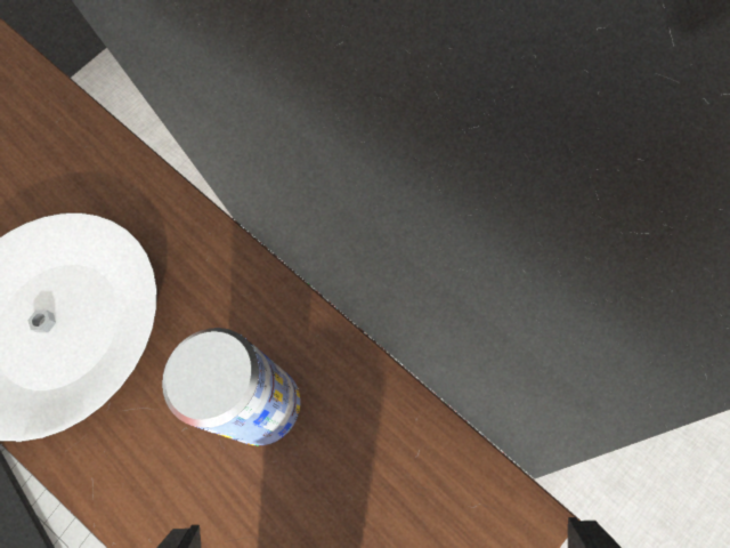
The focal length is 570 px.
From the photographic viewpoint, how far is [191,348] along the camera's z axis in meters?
0.382

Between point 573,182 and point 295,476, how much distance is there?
12.49 inches

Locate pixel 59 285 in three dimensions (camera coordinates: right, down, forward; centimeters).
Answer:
(-29.4, 1.2, 55.3)

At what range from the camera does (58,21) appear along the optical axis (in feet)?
5.084

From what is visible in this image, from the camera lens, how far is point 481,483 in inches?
17.32

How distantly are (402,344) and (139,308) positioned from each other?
577 mm

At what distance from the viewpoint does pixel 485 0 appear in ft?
0.746

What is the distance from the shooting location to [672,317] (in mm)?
306

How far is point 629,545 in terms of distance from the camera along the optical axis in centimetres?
104.2

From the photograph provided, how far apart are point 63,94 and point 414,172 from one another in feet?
1.549

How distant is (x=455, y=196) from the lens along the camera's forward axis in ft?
1.271

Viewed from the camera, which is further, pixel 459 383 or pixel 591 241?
pixel 459 383

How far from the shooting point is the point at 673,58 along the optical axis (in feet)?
0.611

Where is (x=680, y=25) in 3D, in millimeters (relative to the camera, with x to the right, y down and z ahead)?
(97, -76, 176)

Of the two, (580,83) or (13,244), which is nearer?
(580,83)

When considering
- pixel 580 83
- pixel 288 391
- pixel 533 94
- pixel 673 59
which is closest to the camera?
pixel 673 59

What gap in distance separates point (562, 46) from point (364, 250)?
1.586ft
